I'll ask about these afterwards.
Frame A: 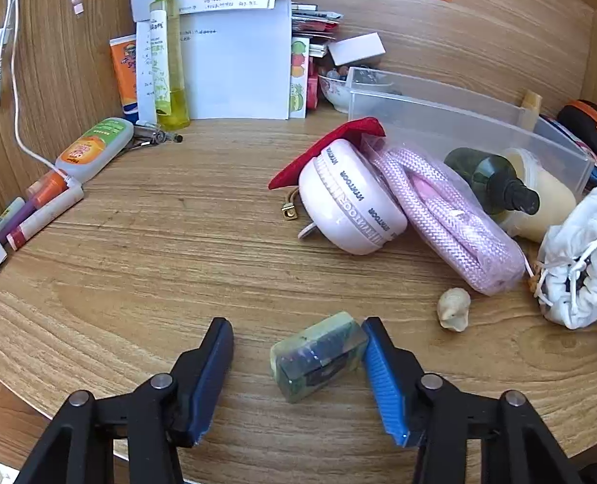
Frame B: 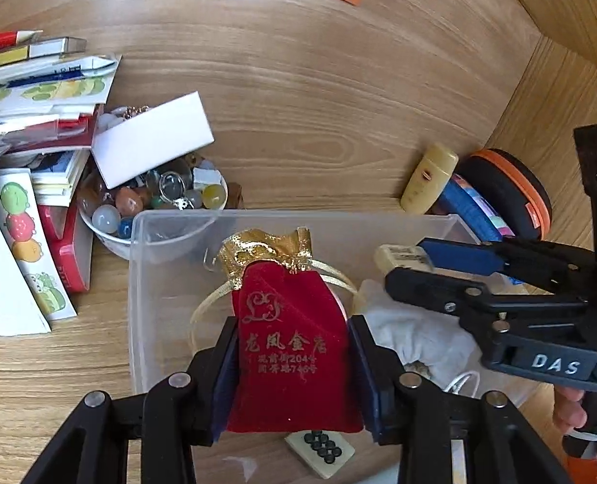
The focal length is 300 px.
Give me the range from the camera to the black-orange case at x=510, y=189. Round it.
Close to 0.31 m.
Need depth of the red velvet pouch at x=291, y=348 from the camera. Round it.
The red velvet pouch at x=291, y=348 sits about 0.09 m away.
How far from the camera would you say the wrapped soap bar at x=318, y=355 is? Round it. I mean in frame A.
The camera is 0.09 m from the wrapped soap bar at x=318, y=355.
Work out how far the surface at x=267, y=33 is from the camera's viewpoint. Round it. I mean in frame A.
0.28 m, roughly.
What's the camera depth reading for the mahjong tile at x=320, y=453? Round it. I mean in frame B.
Around 0.13 m.
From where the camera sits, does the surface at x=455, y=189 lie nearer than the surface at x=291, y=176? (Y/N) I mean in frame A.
Y
